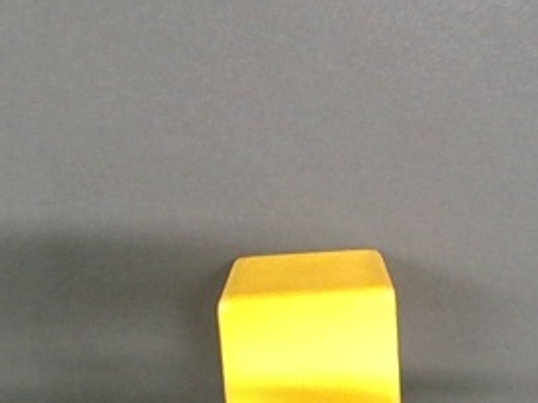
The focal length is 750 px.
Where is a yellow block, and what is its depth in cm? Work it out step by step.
Position in the image: (306, 320)
Edges: (223, 360), (397, 350)
Span in the image = sqrt((397 - 223)**2 + (360 - 350)**2) = 174 px
True span ~ 4.7 cm
Depth = focal length * true span / span in the image = 750 * 4.7 / 174 = 20.3 cm
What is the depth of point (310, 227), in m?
0.254
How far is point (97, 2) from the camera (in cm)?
24.3
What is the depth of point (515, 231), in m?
0.254
